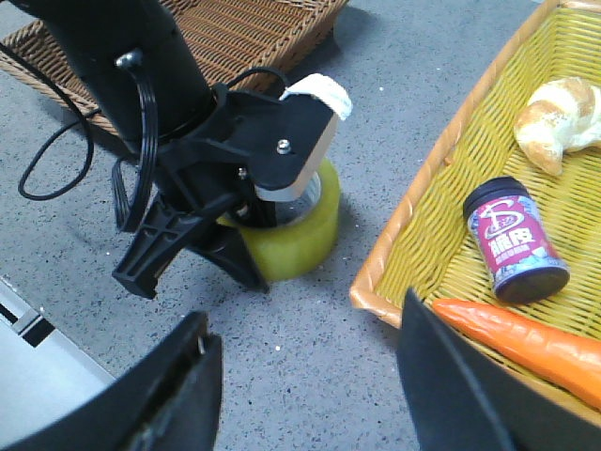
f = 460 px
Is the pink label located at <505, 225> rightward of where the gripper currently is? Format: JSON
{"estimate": true}
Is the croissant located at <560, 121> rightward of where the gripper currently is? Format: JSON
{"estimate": true}
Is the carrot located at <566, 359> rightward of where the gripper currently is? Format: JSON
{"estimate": true}
